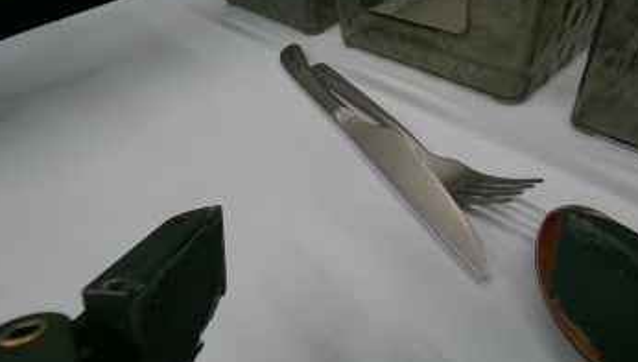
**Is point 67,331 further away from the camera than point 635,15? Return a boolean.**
False

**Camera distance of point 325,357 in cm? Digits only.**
13.8

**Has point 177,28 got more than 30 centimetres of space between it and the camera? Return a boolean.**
True

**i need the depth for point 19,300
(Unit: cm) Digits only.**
18.9

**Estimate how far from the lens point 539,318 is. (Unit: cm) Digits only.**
13.1

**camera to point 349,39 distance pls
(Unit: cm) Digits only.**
29.9

